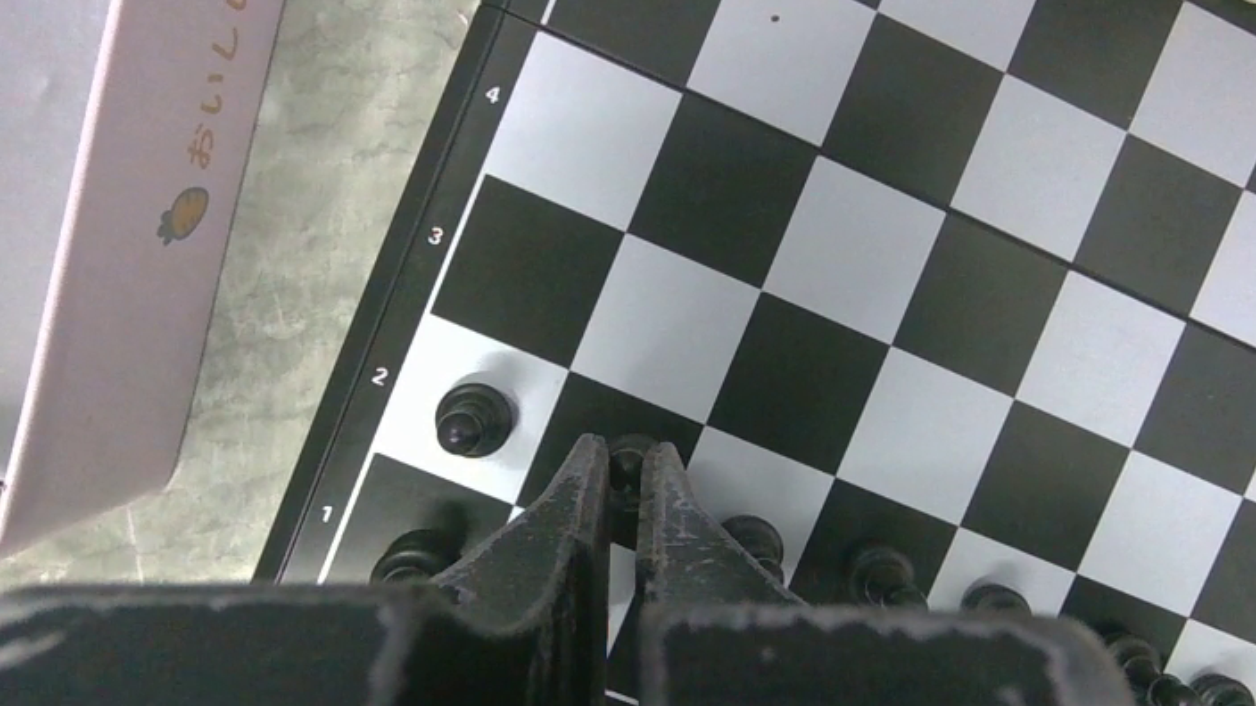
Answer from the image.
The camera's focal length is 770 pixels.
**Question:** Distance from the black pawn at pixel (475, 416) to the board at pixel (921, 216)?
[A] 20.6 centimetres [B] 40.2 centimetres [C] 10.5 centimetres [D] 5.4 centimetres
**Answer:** C

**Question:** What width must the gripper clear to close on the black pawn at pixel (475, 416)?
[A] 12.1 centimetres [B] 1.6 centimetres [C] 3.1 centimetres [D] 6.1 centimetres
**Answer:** B

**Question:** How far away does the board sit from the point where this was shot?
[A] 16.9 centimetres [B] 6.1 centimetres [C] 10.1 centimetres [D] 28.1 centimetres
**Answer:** A

